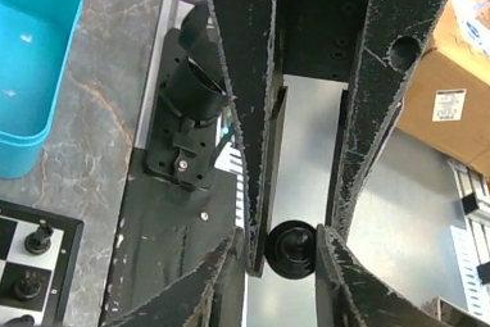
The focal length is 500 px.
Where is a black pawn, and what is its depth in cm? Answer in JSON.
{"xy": [39, 241], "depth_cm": 36.0}
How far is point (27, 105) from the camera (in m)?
0.433
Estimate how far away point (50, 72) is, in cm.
46.2
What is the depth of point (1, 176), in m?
0.390
